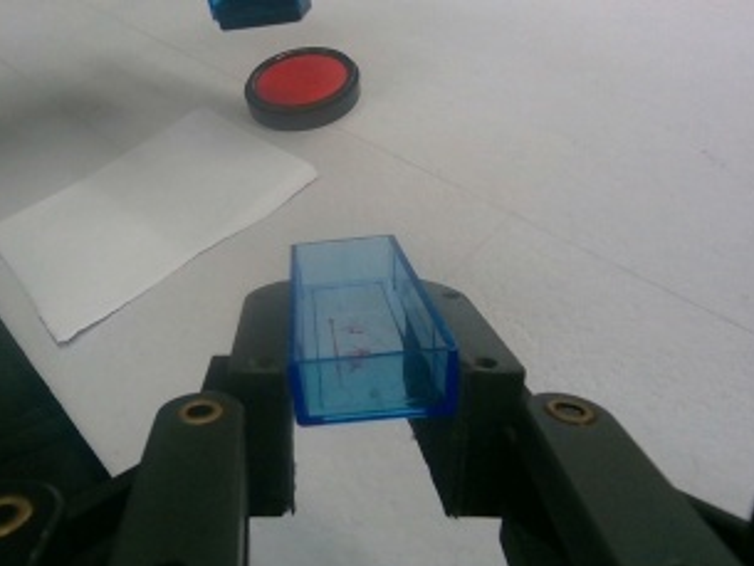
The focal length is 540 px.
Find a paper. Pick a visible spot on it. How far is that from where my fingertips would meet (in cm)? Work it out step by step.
Where the fingertips would meet: at (345, 337), depth ≈ 11.2 cm
Paper: at (105, 238), depth ≈ 27.9 cm
Forward = object depth - fingertip depth = 27.9 - 11.2 = 16.7 cm
Right of the fingertips ≈ -11.1 cm
Down from the fingertips ≈ -3.9 cm
Distance = √(forward² + right² + down²) = √(16.7² + (-11.1)² + (-3.9)²) = 20.4 cm
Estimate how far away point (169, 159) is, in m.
0.311
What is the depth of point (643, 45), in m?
0.306
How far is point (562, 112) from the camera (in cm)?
28.2
